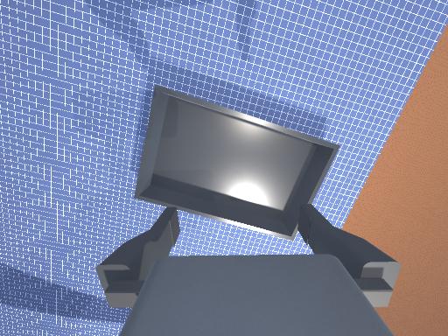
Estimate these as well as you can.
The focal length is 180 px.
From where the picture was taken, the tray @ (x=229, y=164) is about 28.8 cm away.
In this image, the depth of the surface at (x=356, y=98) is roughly 26.4 cm.
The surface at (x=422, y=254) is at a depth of 141.8 cm.
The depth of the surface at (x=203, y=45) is 24.3 cm.
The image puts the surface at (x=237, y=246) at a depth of 33.6 cm.
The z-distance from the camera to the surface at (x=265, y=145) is 28.0 cm.
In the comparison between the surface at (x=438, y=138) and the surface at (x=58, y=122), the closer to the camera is the surface at (x=58, y=122).
